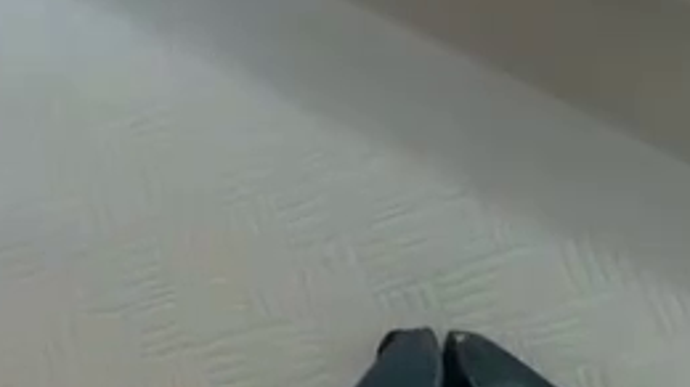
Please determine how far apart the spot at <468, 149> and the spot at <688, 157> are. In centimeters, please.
Looks like 3.0 cm.
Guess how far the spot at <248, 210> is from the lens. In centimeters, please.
Around 12.2 cm.
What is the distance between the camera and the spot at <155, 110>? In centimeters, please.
Looks like 12.7 cm.
